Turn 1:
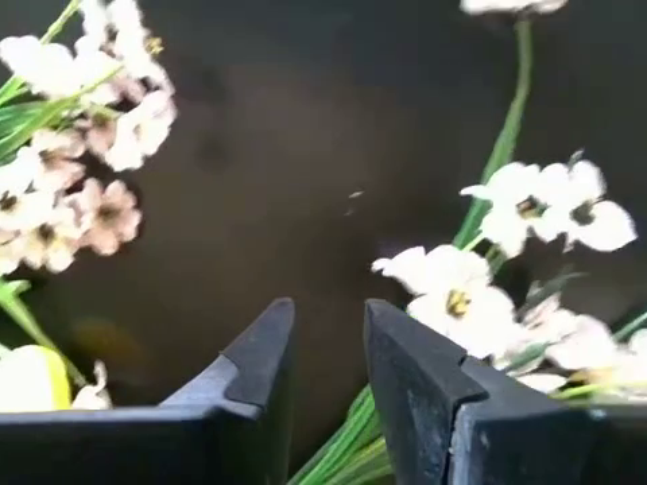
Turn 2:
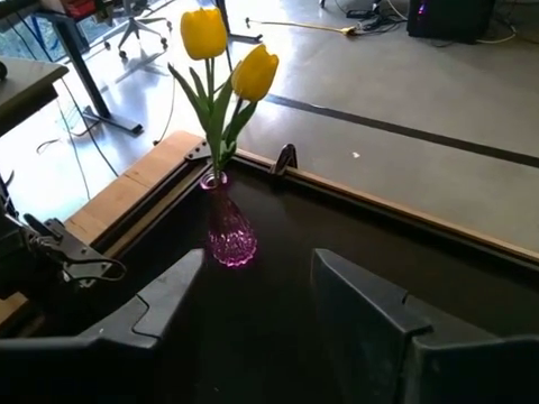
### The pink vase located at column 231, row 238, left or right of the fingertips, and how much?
Left 1.2 cm

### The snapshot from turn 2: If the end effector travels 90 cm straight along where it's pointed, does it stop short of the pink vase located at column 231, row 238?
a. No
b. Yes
a

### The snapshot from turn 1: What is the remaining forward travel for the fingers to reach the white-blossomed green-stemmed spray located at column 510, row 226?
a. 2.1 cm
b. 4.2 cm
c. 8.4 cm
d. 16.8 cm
b

